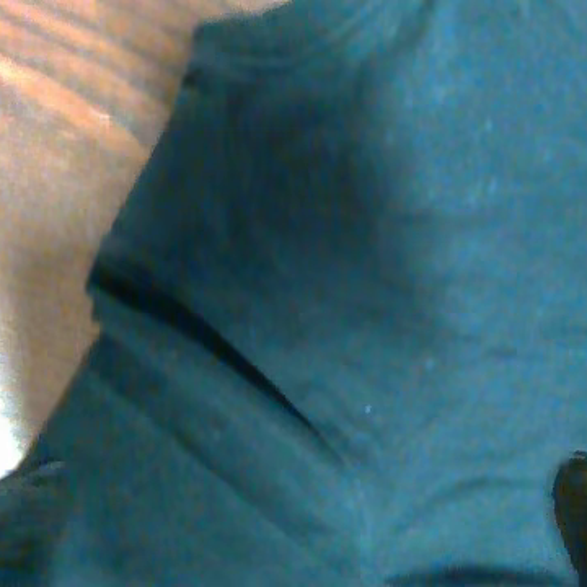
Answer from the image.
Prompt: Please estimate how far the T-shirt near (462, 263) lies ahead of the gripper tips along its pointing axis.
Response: approximately 5.1 in

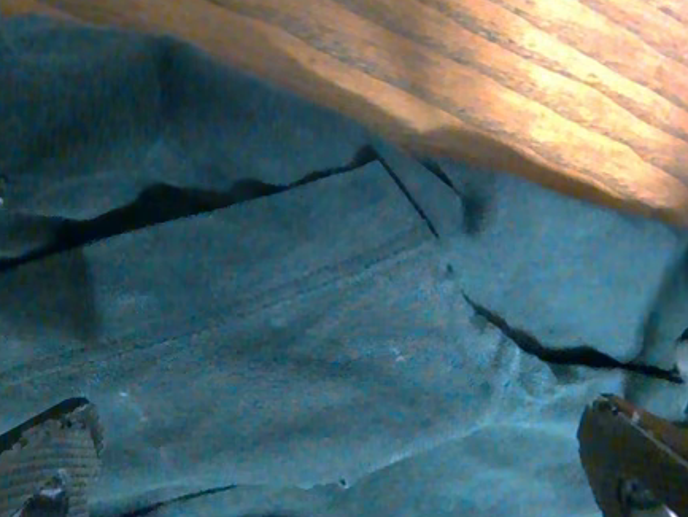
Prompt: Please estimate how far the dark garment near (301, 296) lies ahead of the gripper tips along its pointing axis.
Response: approximately 1.8 in

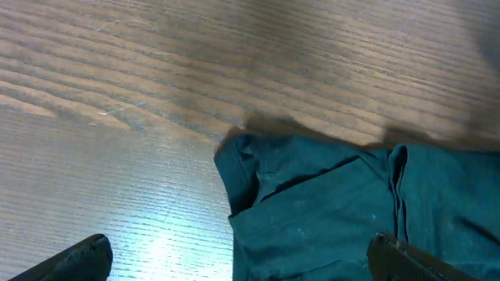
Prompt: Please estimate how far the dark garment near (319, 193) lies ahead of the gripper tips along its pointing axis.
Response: approximately 4.7 in

